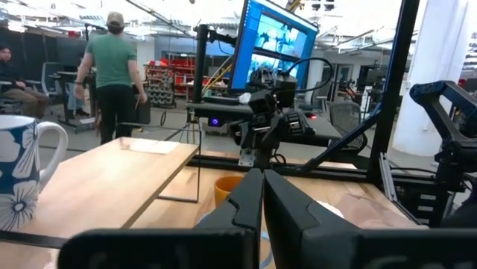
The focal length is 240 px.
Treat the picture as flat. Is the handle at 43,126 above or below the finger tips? above
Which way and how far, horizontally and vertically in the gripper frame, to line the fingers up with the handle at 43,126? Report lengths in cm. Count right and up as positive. (-22.1, -2.2)
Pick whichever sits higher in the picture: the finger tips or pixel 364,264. the finger tips
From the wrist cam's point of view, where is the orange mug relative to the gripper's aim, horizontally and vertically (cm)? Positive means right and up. (-3.9, -20.9)
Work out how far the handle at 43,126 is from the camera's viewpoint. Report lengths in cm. 25.5
